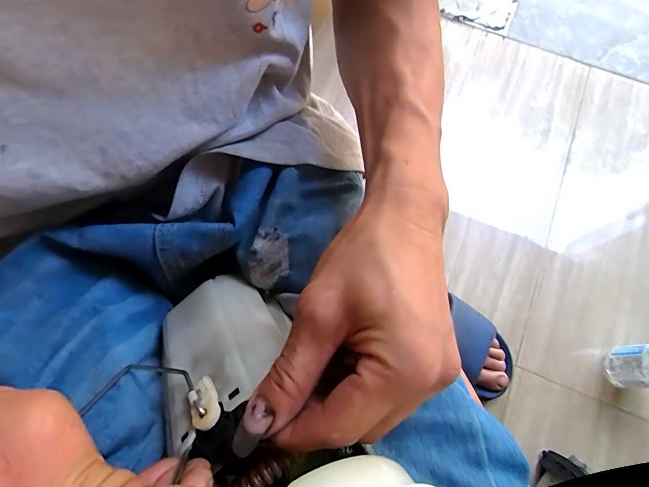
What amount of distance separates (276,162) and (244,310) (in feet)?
0.346

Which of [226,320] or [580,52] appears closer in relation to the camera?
[226,320]

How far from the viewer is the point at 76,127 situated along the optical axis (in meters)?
0.214

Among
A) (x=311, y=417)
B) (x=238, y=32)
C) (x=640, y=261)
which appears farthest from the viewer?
(x=640, y=261)

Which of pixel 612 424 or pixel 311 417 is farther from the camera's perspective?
pixel 612 424

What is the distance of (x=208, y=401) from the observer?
18.8 cm

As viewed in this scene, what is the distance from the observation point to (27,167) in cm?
20.9

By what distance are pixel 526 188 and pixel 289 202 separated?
0.572 metres

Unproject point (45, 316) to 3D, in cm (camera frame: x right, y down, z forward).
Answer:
(-17.3, 4.5, 24.6)

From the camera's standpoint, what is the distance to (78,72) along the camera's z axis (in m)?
0.200

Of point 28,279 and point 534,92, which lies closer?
point 28,279

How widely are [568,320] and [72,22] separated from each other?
0.723 meters

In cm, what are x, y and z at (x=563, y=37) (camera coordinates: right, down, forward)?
(52.2, -44.9, 79.4)

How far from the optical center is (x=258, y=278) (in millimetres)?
273

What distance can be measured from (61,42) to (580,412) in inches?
28.69

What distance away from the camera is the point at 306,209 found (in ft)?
0.921

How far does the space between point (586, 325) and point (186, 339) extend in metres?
0.642

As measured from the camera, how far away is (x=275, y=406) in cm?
17.0

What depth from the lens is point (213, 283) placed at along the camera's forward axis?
0.926 ft

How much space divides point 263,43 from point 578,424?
666mm

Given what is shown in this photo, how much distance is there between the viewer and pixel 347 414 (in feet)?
0.500

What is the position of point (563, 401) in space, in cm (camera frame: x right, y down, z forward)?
(37.4, 24.8, 57.0)

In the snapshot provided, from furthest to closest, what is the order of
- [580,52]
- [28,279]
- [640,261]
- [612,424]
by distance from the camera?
[580,52], [640,261], [612,424], [28,279]
